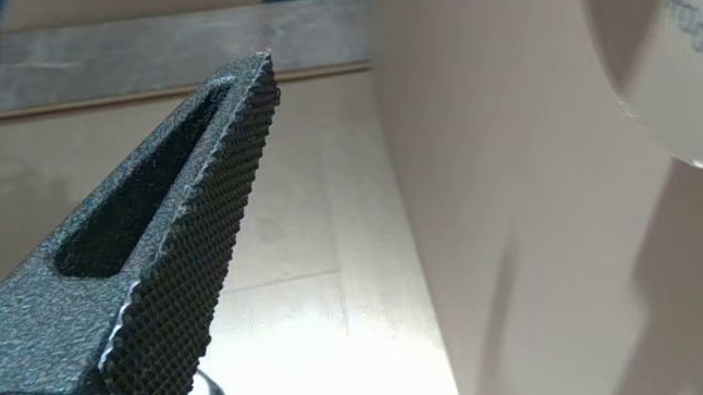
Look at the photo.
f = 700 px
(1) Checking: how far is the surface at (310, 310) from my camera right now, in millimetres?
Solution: Roughly 1105 mm.
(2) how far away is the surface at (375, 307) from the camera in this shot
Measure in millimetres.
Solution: Roughly 1092 mm.
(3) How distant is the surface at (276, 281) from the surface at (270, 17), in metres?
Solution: Roughly 0.640 m.
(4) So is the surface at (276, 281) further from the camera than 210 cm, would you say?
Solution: No.
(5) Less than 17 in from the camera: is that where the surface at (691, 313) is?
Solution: Yes.
